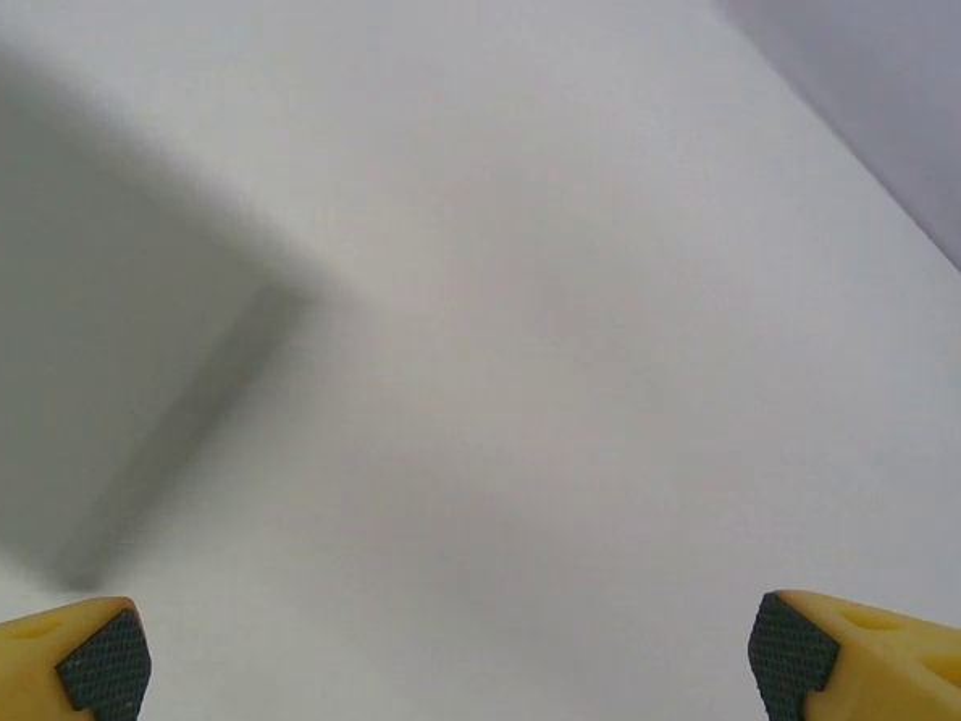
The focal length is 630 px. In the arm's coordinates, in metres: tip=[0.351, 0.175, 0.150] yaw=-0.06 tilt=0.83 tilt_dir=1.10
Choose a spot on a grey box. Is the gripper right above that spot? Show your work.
Grey box: pixel (97, 322)
Where the gripper would land: (298, 597)
Error right in the image ≈ -0.071 m
Error up in the image ≈ 0.086 m
Image right, in the arm's axes = (cos(yaw), sin(yaw)) = (cos(-0.06), sin(-0.06)) = (0.998, -0.060)
Image up, in the arm's axes = (-sin(yaw), cos(yaw)) = (0.060, 0.998)
Move = error right * image right + error up * image up = -0.071 * (0.998, -0.060) + 0.086 * (0.060, 0.998) = (-0.066, 0.090) m
Target = tip + move = (0.351, 0.175) + (-0.066, 0.090) = (0.285, 0.265) m
Distance to move = sqrt((-0.066)^2 + 0.090^2) = 0.112 m
Lined up (within 0.02 m)? 0.112 >= 0.02, so no
